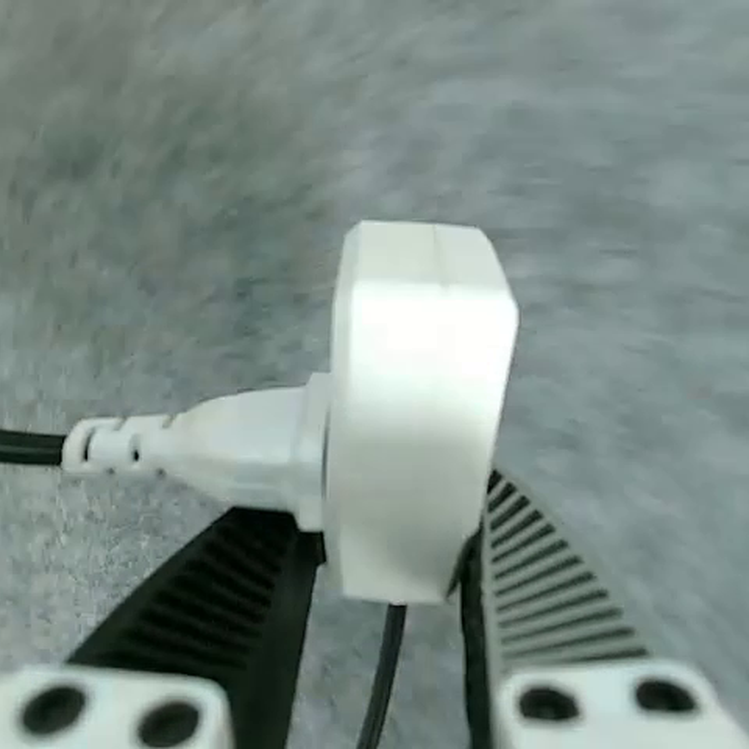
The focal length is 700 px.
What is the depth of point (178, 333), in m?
0.213
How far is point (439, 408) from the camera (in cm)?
9.4
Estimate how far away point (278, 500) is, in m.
0.105
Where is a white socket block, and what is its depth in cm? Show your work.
Position in the image: (426, 312)
Endpoints: (330, 409), (500, 418)
Apparent size = √((500 - 330)² + (418 - 409)²) = 170 px
Actual size ≈ 2.3 cm
Depth = focal length · actual size / apparent size = 700 · 2.3 / 170 = 9.5 cm
